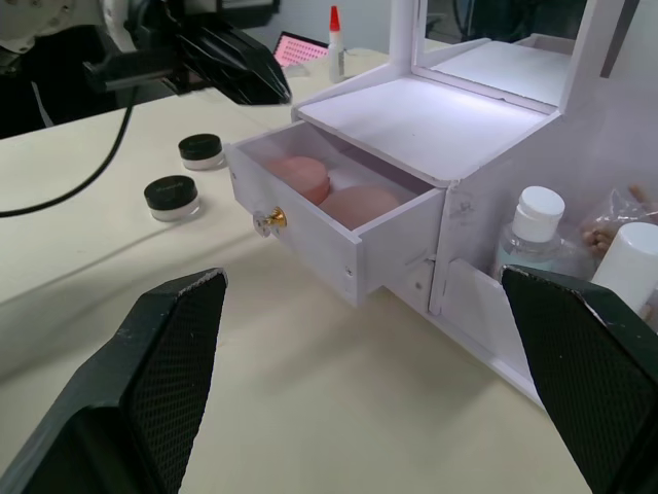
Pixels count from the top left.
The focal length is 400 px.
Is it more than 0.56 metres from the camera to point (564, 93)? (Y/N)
N

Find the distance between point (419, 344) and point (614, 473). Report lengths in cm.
approximately 23.4 centimetres

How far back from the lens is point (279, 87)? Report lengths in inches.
approximately 7.6 inches

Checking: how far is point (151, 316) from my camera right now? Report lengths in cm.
approximately 6.9 centimetres

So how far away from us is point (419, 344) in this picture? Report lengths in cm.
approximately 29.4 centimetres

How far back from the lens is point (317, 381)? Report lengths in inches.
approximately 10.8 inches

